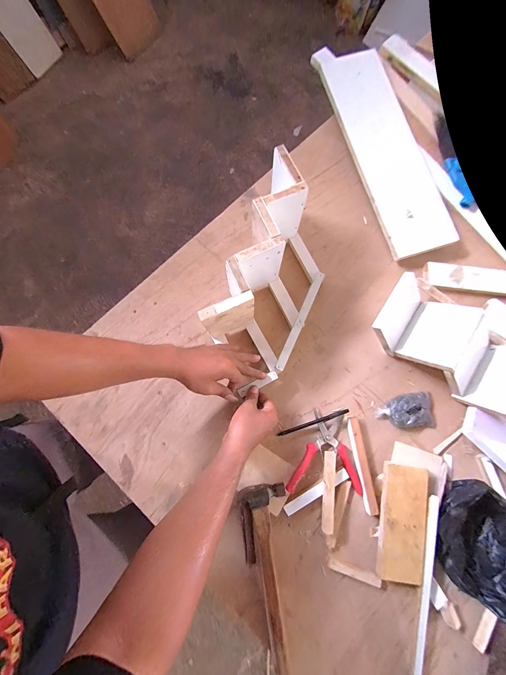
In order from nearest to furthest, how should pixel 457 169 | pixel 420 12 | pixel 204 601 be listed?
pixel 457 169
pixel 204 601
pixel 420 12

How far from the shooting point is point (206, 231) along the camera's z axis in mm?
631

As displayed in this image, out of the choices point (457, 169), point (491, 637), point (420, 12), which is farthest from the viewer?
point (420, 12)

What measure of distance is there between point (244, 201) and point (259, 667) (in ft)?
5.554

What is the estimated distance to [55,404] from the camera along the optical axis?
560mm

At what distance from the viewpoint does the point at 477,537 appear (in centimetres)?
53.4

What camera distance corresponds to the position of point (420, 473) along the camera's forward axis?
52.3 cm

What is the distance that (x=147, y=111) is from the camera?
1.536 m

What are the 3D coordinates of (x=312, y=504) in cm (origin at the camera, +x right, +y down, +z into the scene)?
(11.7, 32.9, 53.9)

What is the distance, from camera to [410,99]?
2.197 feet

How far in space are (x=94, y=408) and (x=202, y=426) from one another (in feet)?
0.733

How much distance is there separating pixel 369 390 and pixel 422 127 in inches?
25.35

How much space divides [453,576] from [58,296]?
1714 millimetres

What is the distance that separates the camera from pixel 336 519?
526mm

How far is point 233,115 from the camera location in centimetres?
140.9

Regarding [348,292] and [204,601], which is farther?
[204,601]

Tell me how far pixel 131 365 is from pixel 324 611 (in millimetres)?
577

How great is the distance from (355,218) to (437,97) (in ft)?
1.281

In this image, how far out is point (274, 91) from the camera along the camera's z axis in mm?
1498

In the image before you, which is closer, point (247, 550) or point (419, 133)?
point (247, 550)

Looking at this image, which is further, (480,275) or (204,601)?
(204,601)

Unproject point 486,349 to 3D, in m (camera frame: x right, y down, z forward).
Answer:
(0.493, 0.025, 0.578)

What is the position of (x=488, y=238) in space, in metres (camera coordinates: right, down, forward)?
(0.546, -0.228, 0.634)
